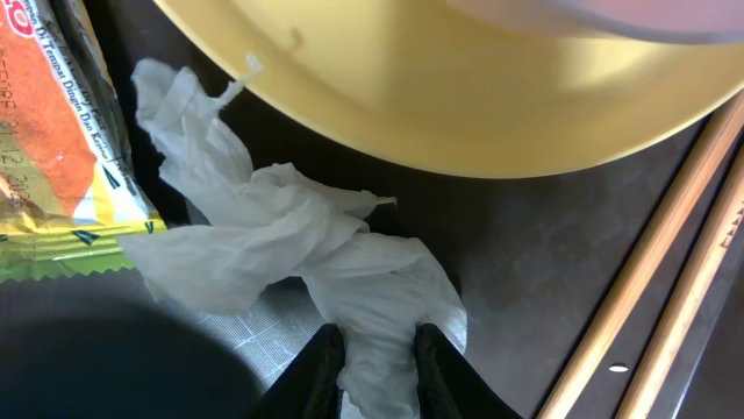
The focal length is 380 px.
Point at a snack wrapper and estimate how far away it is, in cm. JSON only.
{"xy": [73, 201], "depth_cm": 8.5}
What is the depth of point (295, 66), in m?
0.088
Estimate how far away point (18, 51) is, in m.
0.081
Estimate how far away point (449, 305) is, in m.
0.097
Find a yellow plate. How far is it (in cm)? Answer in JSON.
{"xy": [458, 98], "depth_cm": 9.7}
